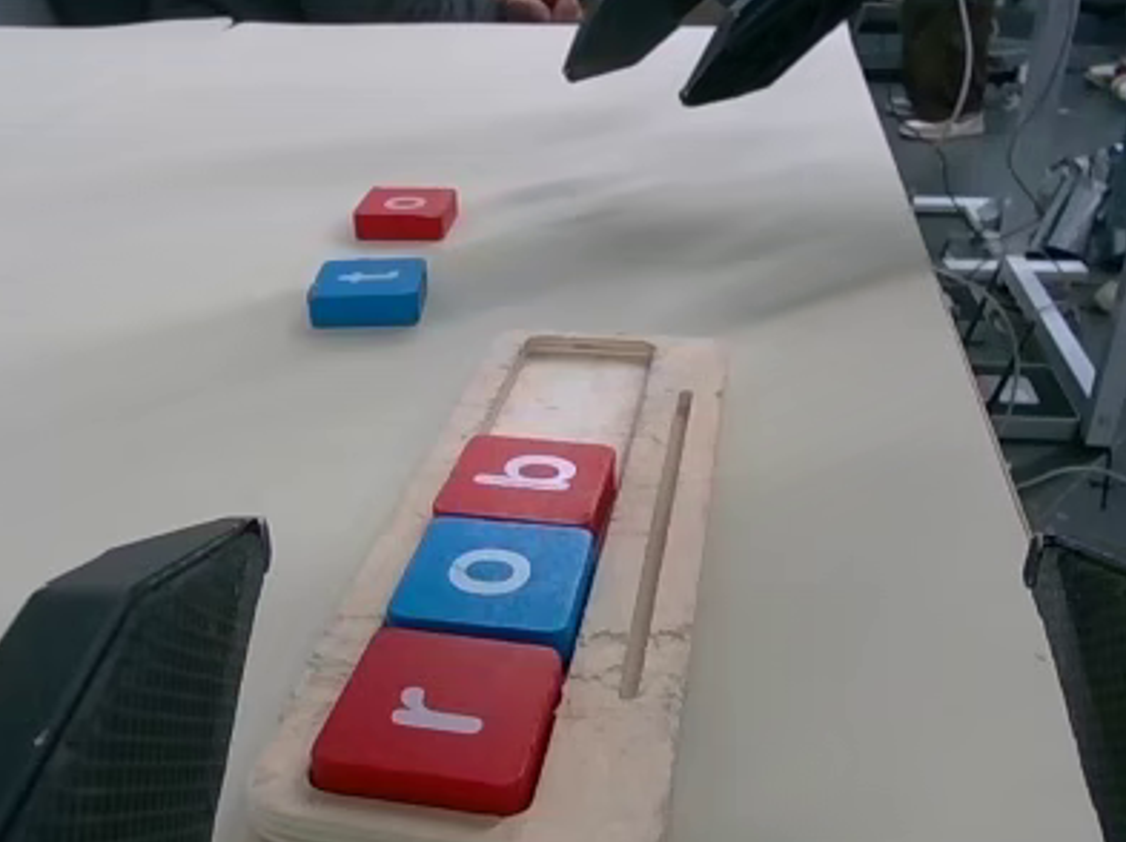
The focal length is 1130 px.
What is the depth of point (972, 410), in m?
0.259
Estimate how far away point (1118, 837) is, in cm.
8.7
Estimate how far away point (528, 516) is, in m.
0.200
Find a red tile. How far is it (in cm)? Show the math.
Position in the image: (439, 720)
Opposite edges: (336, 706), (548, 736)
Apparent size = √((548 - 336)² + (736 - 706)²) = 214 px
Real size ≈ 3.0 cm
Distance = focal length · real size / apparent size = 1130 · 3.0 / 214 = 15.8 cm
